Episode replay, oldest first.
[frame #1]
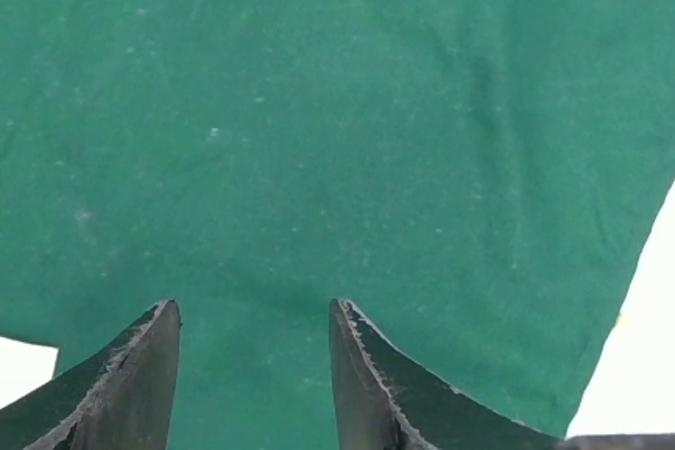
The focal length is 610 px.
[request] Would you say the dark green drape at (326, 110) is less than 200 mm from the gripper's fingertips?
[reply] Yes
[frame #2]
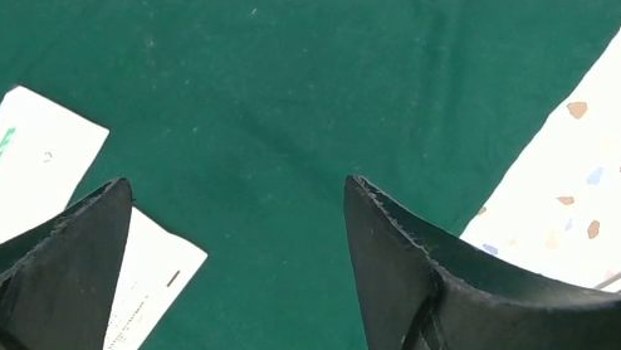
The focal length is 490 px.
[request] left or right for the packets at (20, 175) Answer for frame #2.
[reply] left
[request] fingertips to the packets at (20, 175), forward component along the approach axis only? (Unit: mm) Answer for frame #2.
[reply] 72
